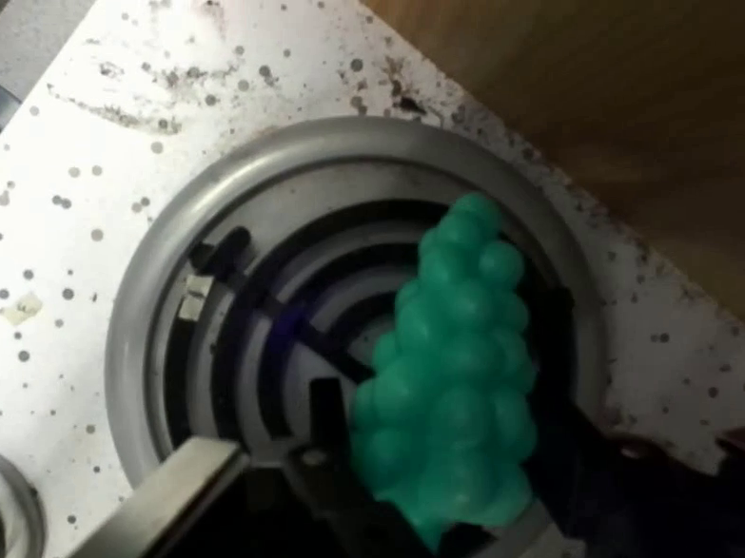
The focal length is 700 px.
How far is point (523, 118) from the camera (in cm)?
18.2
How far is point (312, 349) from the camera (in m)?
0.18
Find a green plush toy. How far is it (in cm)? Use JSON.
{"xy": [443, 424], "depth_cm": 14.4}
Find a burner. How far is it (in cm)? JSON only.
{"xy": [274, 259], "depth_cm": 18.2}
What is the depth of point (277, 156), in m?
0.18
